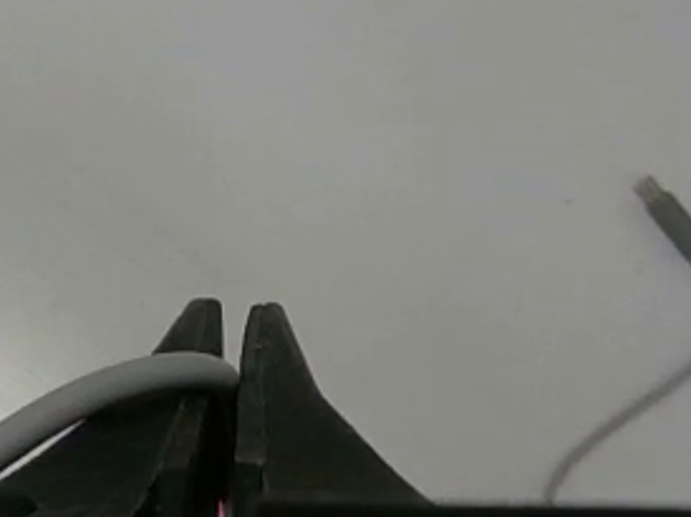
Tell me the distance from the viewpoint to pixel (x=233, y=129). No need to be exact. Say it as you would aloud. four hundred sixty-one millimetres
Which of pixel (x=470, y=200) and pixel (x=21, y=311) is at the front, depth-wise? pixel (x=21, y=311)
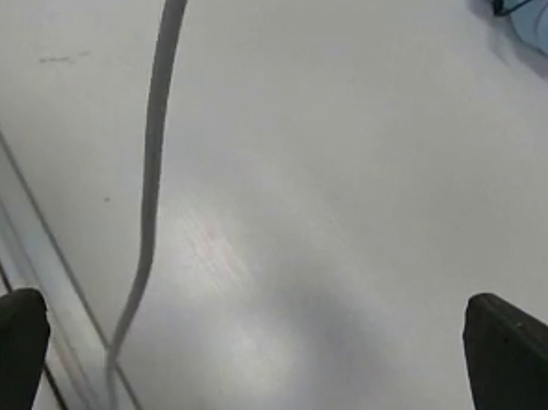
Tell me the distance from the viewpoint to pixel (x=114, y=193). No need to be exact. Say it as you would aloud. five hundred twenty-six millimetres
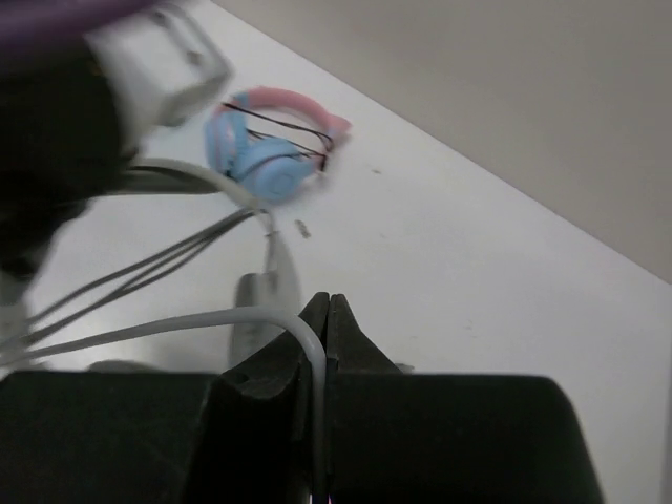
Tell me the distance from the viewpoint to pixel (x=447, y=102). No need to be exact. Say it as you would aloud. six hundred sixty-three millimetres
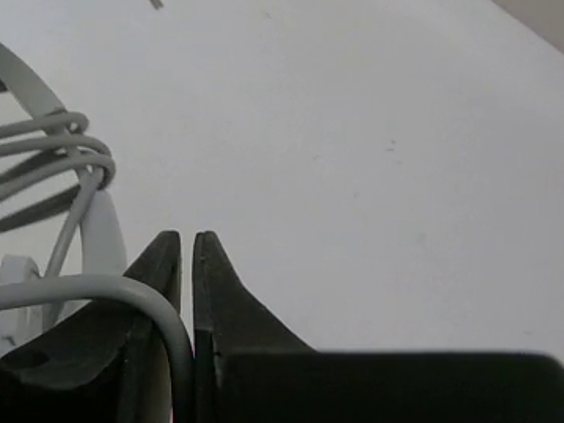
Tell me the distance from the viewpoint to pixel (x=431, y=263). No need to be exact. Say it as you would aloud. five hundred fifty-two millimetres
